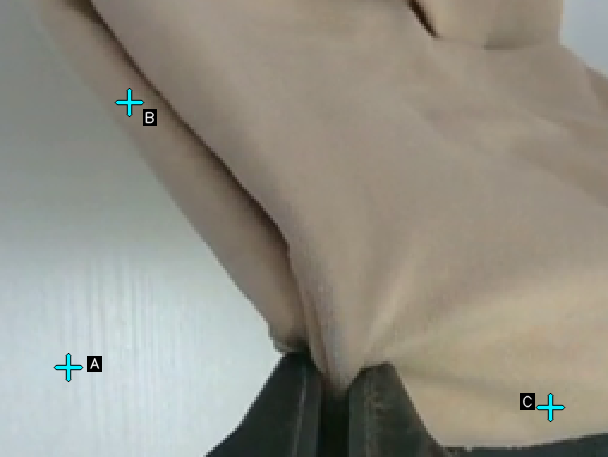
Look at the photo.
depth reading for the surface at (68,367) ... 11 inches
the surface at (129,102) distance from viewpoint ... 7 inches
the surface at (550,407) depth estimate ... 7 inches
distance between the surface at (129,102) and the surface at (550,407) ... 4 inches
